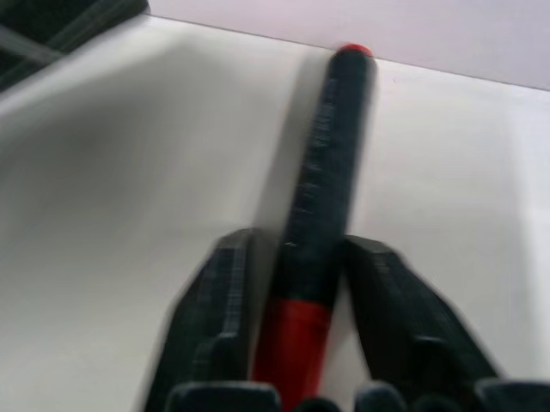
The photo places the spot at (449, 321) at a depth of 6.6 centimetres.
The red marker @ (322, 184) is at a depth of 10.0 centimetres.
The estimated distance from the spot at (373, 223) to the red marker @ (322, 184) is 2.5 centimetres.
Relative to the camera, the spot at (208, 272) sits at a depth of 7.6 centimetres.
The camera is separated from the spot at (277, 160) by 12.0 centimetres.
